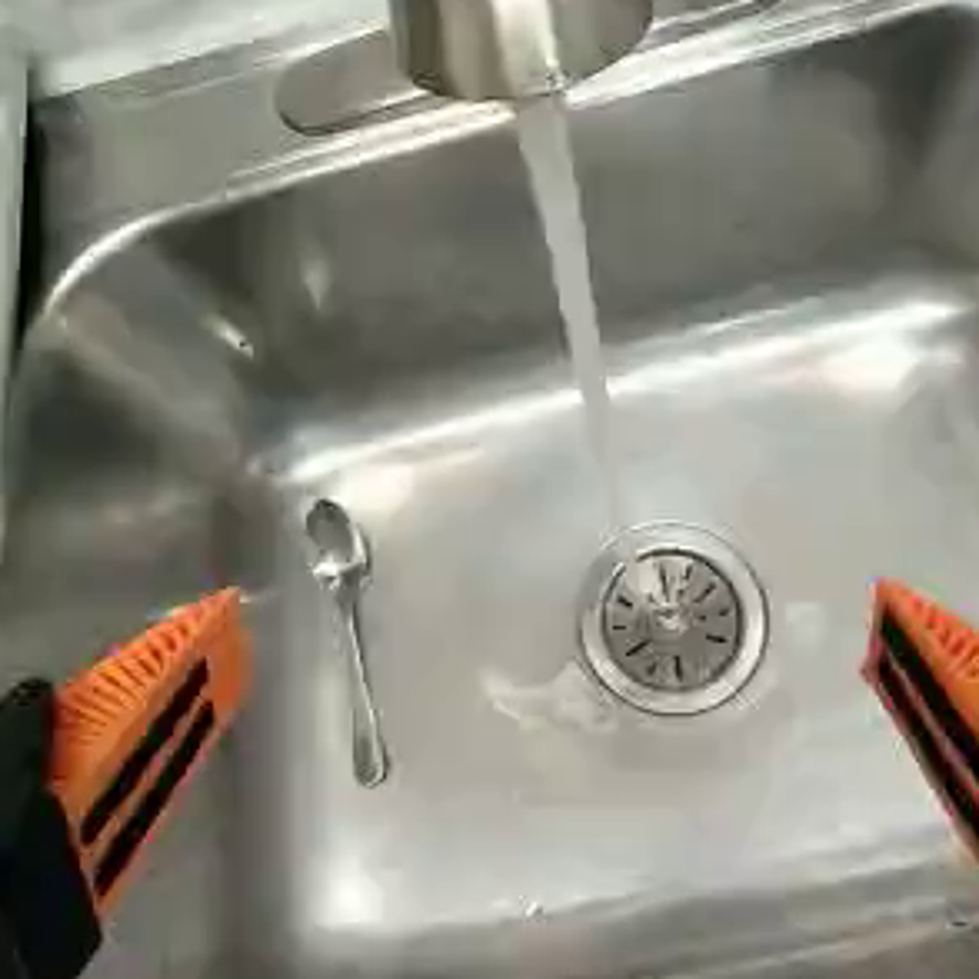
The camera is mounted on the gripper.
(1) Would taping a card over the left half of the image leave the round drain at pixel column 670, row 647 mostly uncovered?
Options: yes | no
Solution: yes
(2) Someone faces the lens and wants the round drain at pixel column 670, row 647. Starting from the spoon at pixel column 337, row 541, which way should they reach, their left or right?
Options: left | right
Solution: left
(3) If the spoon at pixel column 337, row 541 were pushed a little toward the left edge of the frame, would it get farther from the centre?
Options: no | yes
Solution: yes
